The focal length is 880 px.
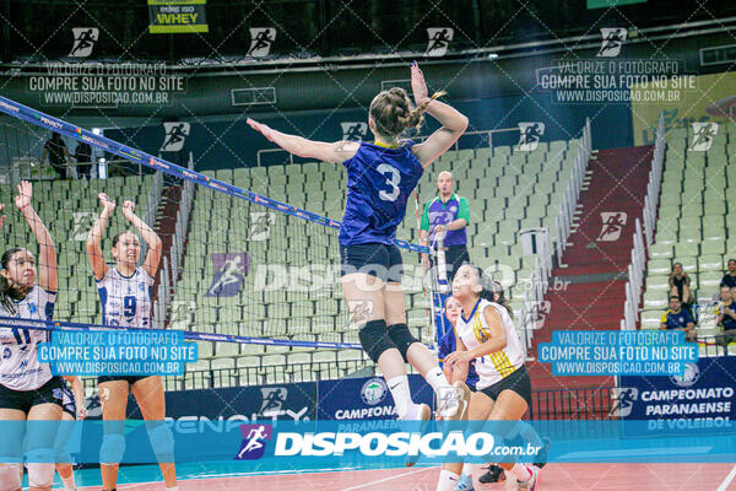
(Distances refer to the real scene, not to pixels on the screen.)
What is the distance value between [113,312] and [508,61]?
14.7m

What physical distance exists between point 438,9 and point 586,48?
3347mm

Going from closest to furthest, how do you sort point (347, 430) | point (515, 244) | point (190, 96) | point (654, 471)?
point (654, 471), point (347, 430), point (515, 244), point (190, 96)

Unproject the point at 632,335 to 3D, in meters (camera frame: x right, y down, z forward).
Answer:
(3.38, 1.15, 11.30)

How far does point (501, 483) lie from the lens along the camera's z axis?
7801 millimetres

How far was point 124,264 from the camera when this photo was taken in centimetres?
639

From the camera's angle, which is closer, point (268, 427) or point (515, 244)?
point (268, 427)

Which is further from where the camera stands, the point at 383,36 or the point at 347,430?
the point at 383,36

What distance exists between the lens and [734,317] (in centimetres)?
1130

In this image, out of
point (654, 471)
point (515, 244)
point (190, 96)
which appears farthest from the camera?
point (190, 96)

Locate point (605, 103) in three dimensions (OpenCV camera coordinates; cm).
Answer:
(534, -319, 1989)

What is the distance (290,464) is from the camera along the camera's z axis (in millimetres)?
10664

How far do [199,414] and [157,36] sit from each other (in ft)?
35.3

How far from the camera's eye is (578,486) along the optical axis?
718 cm

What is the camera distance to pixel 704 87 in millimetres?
18859

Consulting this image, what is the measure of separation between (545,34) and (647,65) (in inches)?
87.6

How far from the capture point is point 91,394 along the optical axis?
38.4 ft

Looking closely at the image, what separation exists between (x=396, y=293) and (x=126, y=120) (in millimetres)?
16974

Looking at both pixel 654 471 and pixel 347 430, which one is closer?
pixel 654 471

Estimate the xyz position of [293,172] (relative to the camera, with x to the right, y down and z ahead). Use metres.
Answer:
(-1.50, -1.47, 17.88)

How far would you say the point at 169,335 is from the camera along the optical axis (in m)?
6.79

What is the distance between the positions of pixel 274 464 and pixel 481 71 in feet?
37.2

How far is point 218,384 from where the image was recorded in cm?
1304
